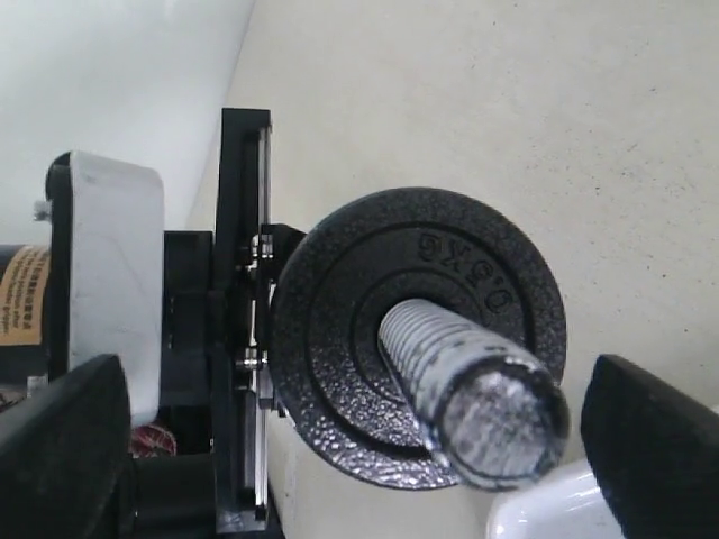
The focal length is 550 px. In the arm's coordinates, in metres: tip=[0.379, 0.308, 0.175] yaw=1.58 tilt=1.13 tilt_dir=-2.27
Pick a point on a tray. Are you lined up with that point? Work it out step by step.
Tray: at (551, 511)
Spot straight below the gripper: right of the picture
Offset right in the picture ≈ -0.093 m
Offset up in the picture ≈ -0.053 m
Picture right, in the arm's axes = (cos(yaw), sin(yaw)) = (cos(1.58), sin(1.58)) = (-0.009, 1.000)
Picture up, in the arm's axes = (-sin(yaw), cos(yaw)) = (-1.000, -0.009)
Move = offset right · picture right + offset up · picture up = -0.093 · (-0.009, 1.000) + (-0.053) · (-1.000, -0.009) = (0.054, -0.093) m
Goal = tip + move = (0.379, 0.308) + (0.054, -0.093) = (0.433, 0.215) m
Length of the move = √(0.054² + (-0.093)²) = 0.108 m
Lined up (within 0.02 m)? 0.108 ≥ 0.02, so no
